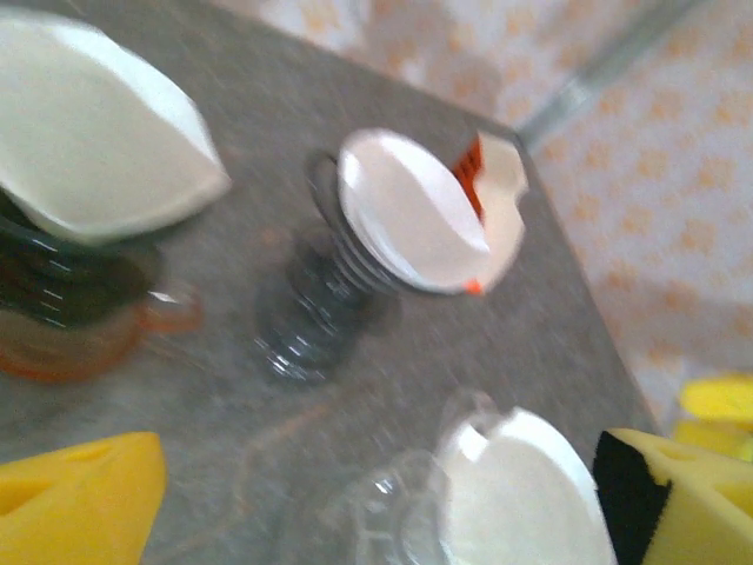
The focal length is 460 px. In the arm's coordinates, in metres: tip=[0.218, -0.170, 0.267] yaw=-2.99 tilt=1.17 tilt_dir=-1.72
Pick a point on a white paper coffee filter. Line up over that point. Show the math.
White paper coffee filter: pixel (406, 206)
Spot straight below the gripper: (128, 554)
Offset right in the picture: about 0.066 m
Offset up in the picture: about 0.163 m
Picture right, in the arm's axes = (cos(yaw), sin(yaw)) = (cos(-2.99), sin(-2.99)) = (-0.989, -0.151)
Picture up, in the arm's axes = (-sin(yaw), cos(yaw)) = (0.151, -0.989)
Move = offset right * picture right + offset up * picture up = 0.066 * (-0.989, -0.151) + 0.163 * (0.151, -0.989) = (-0.041, -0.171) m
Target = tip + move = (0.218, -0.170) + (-0.041, -0.171) = (0.177, -0.341) m
Distance to move = sqrt((-0.041)^2 + (-0.171)^2) = 0.176 m
Lined up before moving (within 0.02 m)? 0.176 >= 0.02, so no
